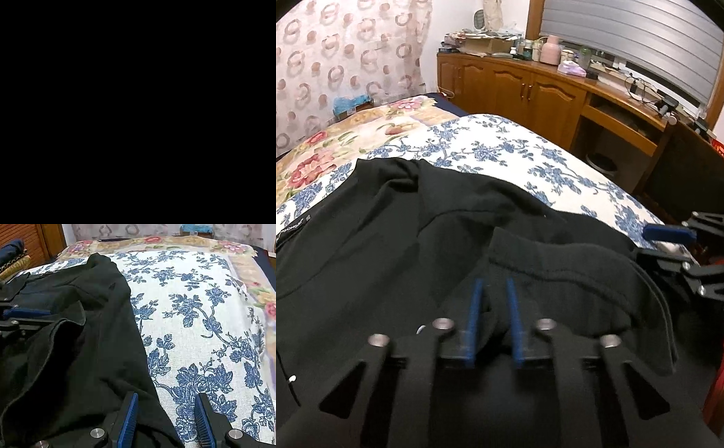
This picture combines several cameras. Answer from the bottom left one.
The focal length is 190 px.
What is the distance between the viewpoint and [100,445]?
71 millimetres

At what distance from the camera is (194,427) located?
12.0 cm

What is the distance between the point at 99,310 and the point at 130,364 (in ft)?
0.30

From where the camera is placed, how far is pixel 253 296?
64.6cm

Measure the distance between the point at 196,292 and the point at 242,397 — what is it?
14.2 cm

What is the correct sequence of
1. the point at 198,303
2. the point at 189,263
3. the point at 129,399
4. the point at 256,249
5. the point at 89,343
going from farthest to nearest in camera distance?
the point at 256,249 → the point at 189,263 → the point at 198,303 → the point at 89,343 → the point at 129,399

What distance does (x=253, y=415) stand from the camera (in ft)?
0.38

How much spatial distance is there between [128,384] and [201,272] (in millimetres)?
206

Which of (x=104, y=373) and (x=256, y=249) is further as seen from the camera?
(x=256, y=249)

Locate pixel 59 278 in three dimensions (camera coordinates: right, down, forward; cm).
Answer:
(-13.6, -9.7, 29.7)

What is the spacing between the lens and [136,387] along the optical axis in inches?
5.50

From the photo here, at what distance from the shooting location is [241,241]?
155.4 centimetres

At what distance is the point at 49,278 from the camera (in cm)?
31.0

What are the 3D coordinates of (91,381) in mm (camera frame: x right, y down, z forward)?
(-36, 34, 142)

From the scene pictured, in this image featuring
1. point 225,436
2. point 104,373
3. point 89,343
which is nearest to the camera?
point 225,436

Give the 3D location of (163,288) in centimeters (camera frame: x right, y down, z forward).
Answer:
(3.2, -6.2, 24.1)

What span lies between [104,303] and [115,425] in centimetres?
16.2

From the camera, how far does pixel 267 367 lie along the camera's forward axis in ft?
1.36

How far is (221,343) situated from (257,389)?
0.06 metres

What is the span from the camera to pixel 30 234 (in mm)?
1088

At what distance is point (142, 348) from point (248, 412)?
0.10m

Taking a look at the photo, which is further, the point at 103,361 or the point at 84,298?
the point at 84,298

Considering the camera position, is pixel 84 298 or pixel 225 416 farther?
pixel 84 298
